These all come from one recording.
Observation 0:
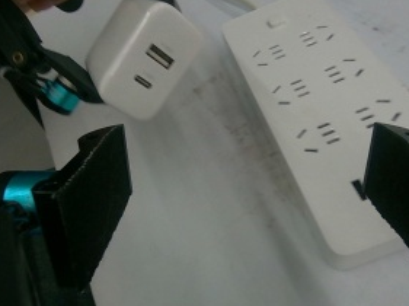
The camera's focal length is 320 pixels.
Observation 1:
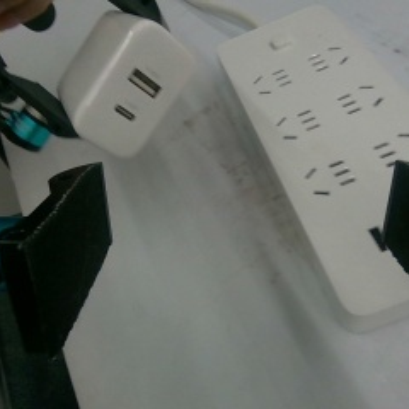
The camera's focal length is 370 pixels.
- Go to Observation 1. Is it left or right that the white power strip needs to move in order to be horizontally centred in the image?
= left
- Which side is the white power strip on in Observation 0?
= right
